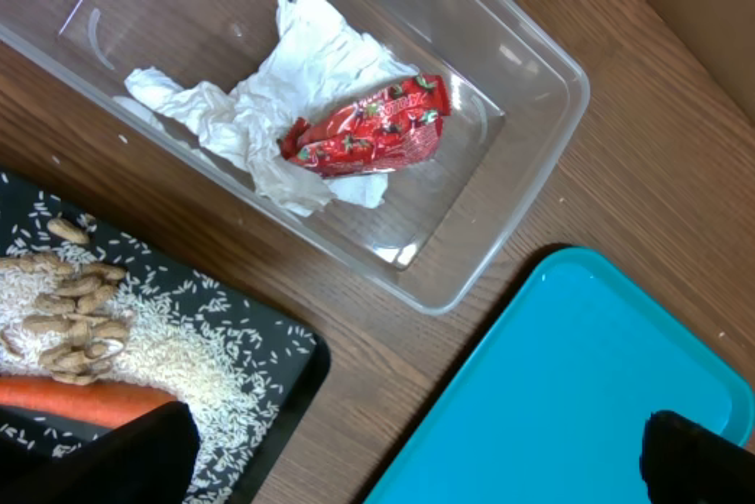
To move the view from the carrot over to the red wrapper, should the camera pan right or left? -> Right.
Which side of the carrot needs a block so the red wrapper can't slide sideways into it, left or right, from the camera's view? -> Right.
